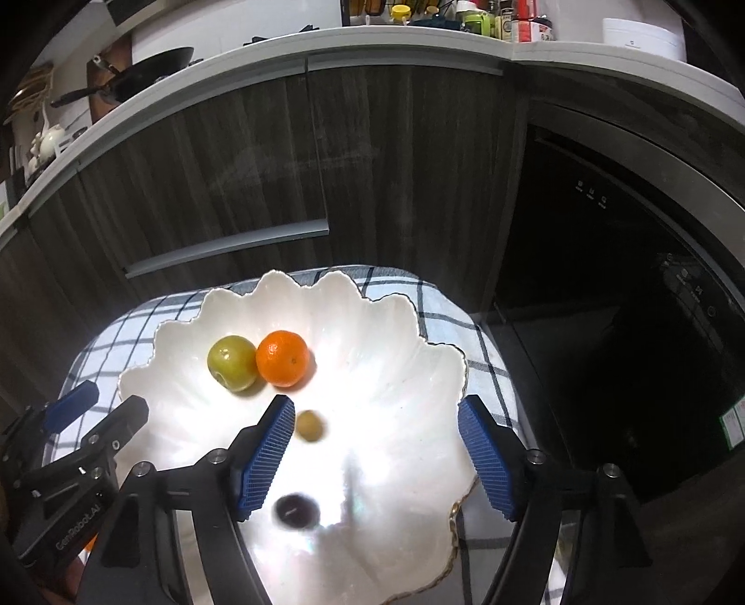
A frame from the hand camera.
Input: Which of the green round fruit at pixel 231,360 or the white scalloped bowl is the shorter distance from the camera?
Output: The white scalloped bowl, it seems.
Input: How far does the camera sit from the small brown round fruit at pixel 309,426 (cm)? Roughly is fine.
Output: It's about 20 centimetres away.
